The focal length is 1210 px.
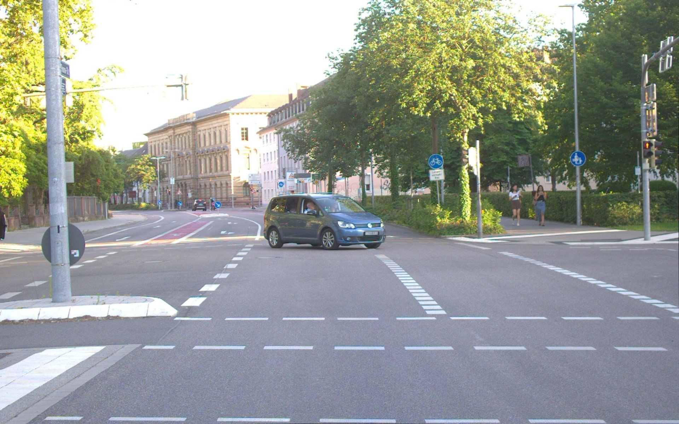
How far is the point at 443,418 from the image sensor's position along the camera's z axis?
838 cm

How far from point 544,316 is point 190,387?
271 inches

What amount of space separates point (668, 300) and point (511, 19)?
1074 inches

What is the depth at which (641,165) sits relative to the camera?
158ft

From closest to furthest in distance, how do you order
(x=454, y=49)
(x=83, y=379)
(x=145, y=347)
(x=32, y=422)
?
(x=32, y=422) → (x=83, y=379) → (x=145, y=347) → (x=454, y=49)

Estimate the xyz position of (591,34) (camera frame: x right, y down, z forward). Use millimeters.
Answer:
(11494, -7782, 54774)

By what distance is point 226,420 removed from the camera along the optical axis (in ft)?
27.1

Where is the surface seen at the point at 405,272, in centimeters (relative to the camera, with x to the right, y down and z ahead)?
(134, 126, 2362)

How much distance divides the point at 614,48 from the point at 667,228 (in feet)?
29.1

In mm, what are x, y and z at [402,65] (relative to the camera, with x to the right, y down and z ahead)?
(2272, -4917, 42060)

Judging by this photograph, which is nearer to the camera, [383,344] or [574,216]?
[383,344]

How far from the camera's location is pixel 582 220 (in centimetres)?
5042

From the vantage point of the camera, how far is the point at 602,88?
47.0 meters

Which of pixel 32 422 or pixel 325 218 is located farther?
pixel 325 218

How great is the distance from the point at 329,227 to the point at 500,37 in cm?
1240

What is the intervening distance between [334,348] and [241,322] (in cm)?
262

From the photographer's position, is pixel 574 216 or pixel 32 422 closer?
pixel 32 422

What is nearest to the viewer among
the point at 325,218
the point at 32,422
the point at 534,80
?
the point at 32,422

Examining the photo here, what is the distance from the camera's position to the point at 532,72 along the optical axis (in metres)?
42.2

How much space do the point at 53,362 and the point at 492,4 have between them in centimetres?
3413

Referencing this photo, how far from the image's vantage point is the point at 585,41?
47327 mm

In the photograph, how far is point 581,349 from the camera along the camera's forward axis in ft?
40.0

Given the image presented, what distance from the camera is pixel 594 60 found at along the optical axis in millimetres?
48177
